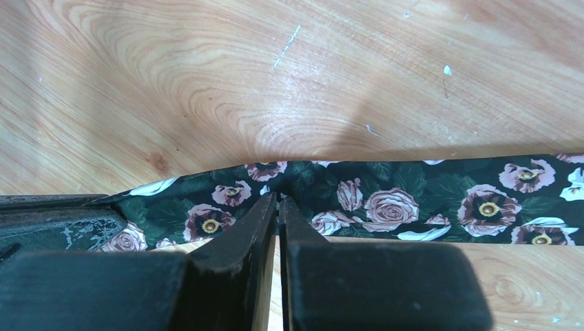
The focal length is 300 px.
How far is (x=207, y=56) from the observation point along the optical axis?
150 millimetres

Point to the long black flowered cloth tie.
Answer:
(385,201)

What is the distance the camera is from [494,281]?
0.478 ft

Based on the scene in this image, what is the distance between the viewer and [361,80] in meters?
0.134

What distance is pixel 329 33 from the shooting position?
13.1 cm

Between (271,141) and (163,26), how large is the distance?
0.082 m

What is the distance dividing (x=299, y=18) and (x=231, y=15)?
3.4 centimetres

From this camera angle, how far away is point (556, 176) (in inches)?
4.66

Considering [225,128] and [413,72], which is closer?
[413,72]

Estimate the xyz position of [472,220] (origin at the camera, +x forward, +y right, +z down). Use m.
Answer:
(0.130, 0.082, 0.025)

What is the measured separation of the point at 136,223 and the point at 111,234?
0.037ft

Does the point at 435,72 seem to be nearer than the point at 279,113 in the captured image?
Yes

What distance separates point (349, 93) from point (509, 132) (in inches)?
2.73

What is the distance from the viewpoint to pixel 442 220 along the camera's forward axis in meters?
0.133

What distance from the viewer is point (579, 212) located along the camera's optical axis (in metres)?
0.121

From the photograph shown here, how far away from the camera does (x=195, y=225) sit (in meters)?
0.137

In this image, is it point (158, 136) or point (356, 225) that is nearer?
point (356, 225)

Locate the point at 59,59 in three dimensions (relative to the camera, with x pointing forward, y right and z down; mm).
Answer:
(177, -139, -63)
